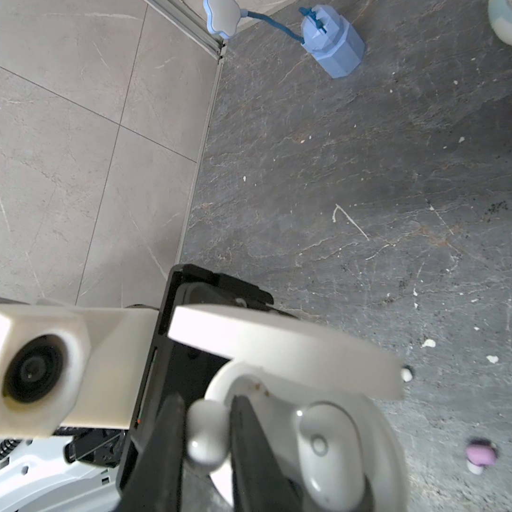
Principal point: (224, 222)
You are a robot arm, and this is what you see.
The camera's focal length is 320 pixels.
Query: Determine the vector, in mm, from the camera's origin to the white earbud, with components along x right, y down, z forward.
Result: (-1, 47, 80)
